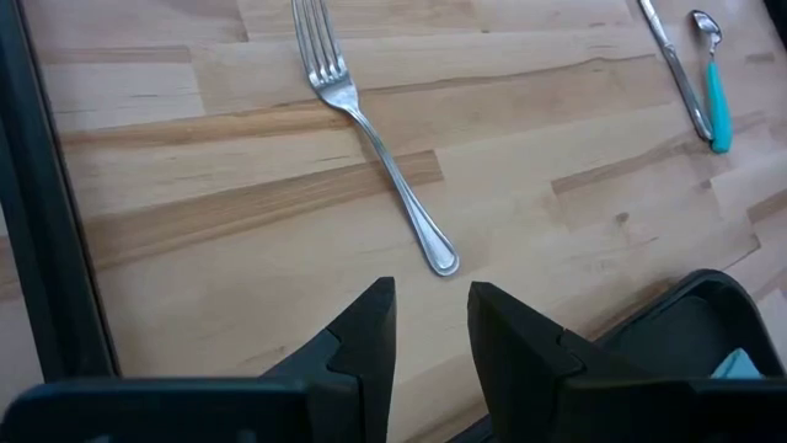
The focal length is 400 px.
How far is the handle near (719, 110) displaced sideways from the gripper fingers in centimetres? 28.9 right
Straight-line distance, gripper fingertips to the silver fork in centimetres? 17.8
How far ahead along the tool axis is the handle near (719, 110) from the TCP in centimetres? 28.5
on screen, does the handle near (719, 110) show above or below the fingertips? above
